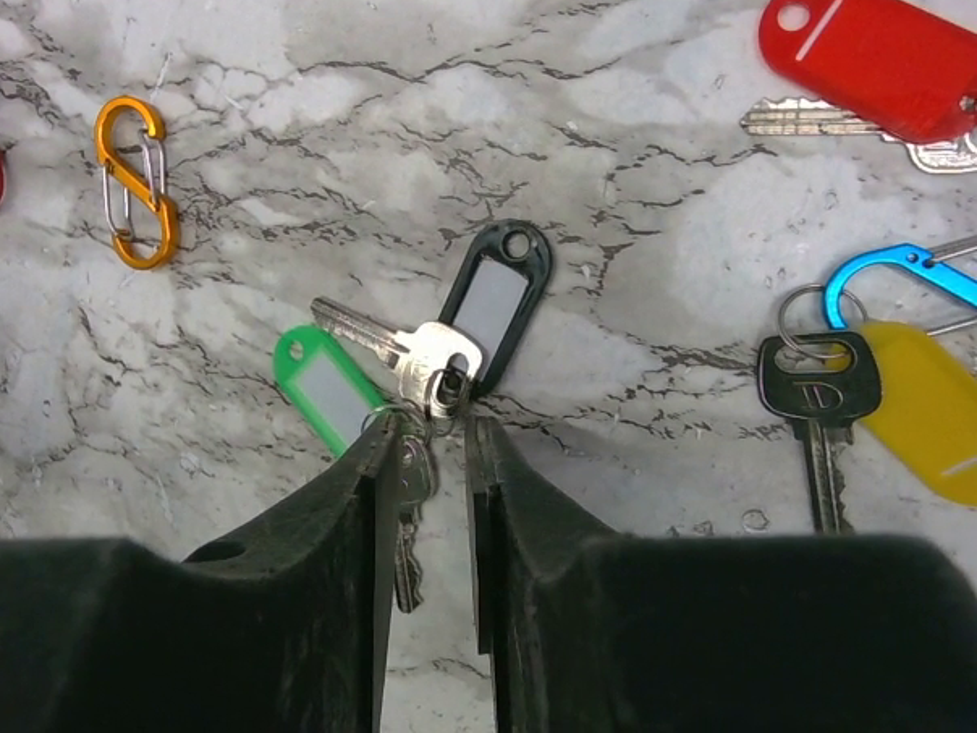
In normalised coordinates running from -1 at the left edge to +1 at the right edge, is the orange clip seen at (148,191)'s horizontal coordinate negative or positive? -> negative
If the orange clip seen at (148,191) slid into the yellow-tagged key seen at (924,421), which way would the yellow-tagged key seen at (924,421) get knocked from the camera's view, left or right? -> right
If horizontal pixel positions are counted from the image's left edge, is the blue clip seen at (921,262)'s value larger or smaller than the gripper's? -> larger
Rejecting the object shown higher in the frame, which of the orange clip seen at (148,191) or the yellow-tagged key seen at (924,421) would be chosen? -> the yellow-tagged key
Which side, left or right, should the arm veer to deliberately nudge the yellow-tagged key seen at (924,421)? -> right
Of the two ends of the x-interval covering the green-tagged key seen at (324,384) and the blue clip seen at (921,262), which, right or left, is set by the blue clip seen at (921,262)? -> right
